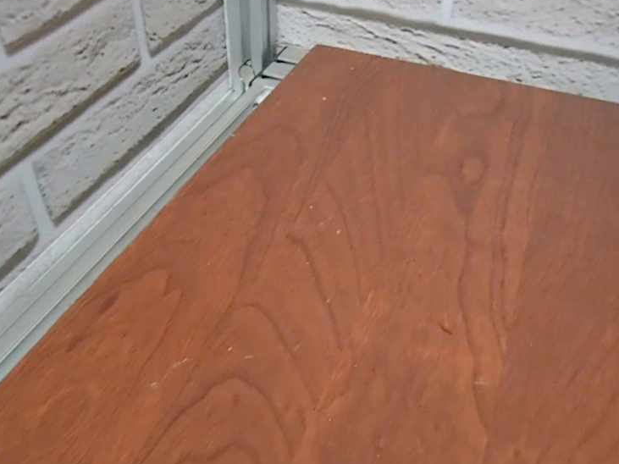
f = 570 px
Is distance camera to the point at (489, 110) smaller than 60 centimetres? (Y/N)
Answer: Y
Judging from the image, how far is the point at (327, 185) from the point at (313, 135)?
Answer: Around 51 millimetres
